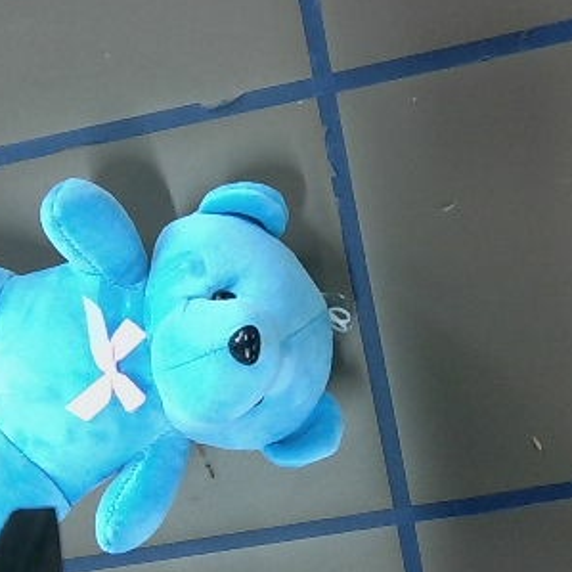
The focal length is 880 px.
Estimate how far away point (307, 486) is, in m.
0.480
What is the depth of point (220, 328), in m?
0.390
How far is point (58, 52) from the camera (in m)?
0.457
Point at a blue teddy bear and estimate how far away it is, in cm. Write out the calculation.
Position in the image: (136, 360)
Opposite edges: (43, 202), (178, 487)
Size in pixels = √((178 − 43)² + (487 − 202)²) = 315 px
Actual size ≈ 15.3 cm
Depth = focal length × actual size ÷ size in pixels = 880 × 15.3 ÷ 315 = 42.7 cm
